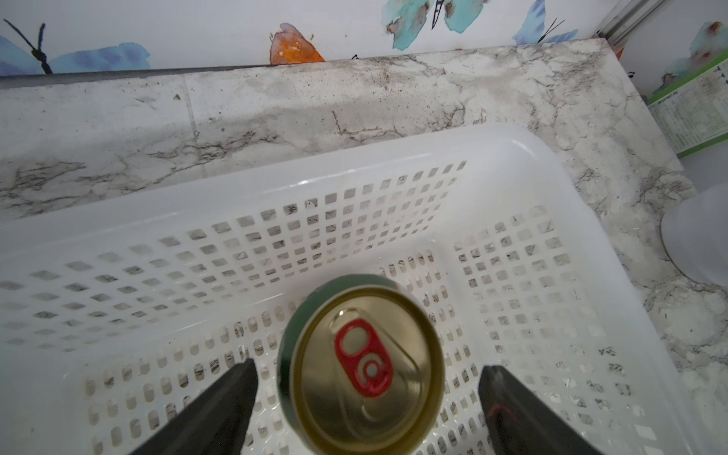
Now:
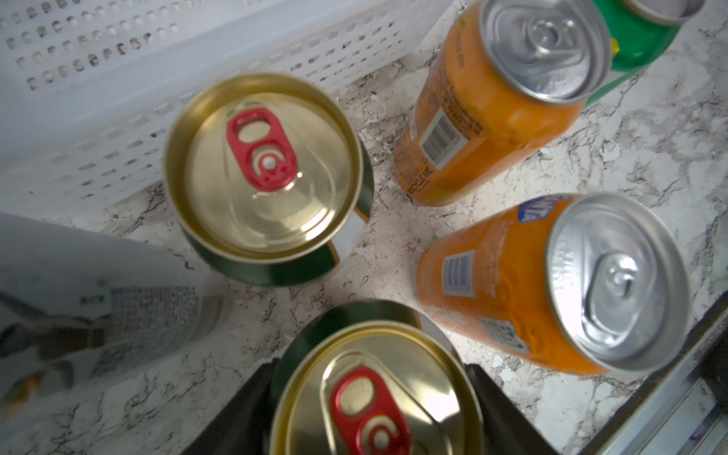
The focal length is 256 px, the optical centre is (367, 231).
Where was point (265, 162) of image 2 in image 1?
moved
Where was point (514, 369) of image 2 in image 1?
out of view
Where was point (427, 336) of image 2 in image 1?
moved
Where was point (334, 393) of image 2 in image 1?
moved
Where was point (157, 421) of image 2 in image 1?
out of view
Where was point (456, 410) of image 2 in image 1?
moved
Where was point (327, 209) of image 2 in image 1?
moved
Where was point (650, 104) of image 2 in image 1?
out of view
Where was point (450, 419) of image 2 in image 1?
moved
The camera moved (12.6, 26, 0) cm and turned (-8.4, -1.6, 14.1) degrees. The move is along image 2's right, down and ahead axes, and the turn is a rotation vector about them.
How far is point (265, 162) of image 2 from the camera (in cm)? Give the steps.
Same point in image 1: it moved, so can't triangulate
Depth ≈ 7.3 cm
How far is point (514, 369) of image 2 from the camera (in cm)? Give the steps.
Same point in image 1: out of view, so can't triangulate
Depth ≈ 19.1 cm
